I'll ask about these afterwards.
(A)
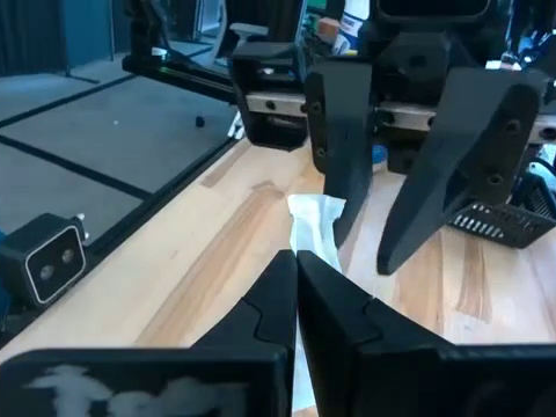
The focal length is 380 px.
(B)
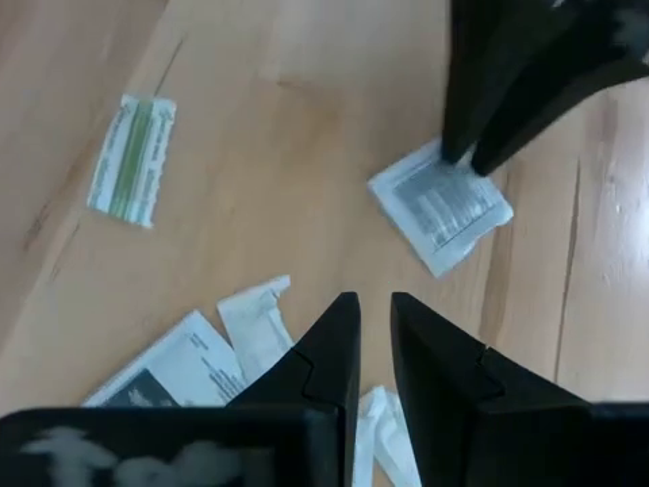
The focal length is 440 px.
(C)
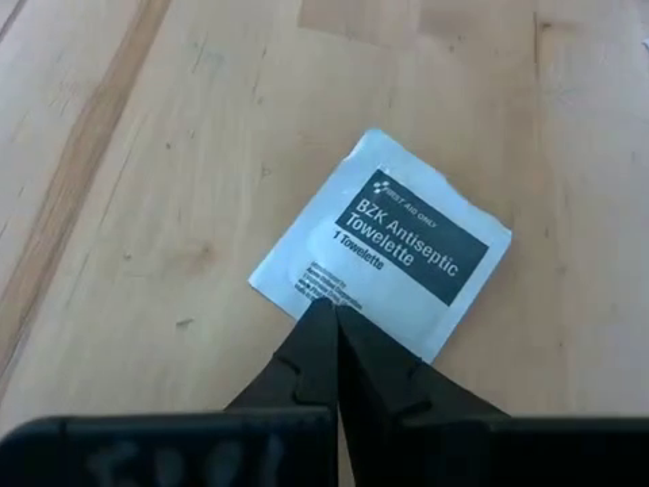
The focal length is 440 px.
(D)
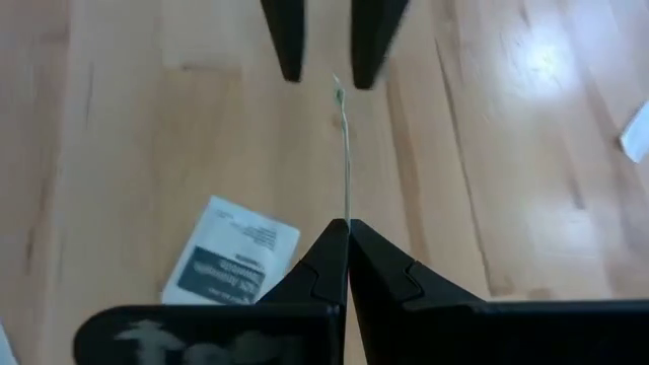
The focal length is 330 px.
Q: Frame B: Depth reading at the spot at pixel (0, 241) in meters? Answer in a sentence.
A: The camera is separated from the spot at pixel (0, 241) by 0.160m.
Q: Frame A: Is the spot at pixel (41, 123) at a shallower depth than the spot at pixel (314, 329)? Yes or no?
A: no
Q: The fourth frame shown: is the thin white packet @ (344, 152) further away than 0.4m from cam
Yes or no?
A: no
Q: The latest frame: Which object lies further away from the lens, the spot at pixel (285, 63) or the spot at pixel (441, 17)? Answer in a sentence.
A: Measured from the camera, the farther of the spot at pixel (285, 63) and the spot at pixel (441, 17) is the spot at pixel (441, 17).
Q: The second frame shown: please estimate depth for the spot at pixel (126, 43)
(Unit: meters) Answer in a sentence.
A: The depth of the spot at pixel (126, 43) is 0.186m.
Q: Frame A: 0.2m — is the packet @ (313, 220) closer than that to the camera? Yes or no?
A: yes
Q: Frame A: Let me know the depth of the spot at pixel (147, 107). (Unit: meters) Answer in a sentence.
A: The distance from the camera to the spot at pixel (147, 107) is 2.417m.
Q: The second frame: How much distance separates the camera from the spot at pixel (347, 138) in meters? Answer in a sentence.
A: The depth of the spot at pixel (347, 138) is 0.202m.
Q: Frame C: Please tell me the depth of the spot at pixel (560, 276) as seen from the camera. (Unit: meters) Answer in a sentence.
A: Looking through the camera, the spot at pixel (560, 276) is about 0.121m away.
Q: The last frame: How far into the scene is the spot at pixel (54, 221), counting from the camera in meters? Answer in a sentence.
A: Looking through the camera, the spot at pixel (54, 221) is about 0.151m away.
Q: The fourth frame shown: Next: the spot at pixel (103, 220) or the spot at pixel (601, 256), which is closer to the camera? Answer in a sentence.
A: Depth-wise, of the spot at pixel (103, 220) and the spot at pixel (601, 256), the nearer is the spot at pixel (103, 220).
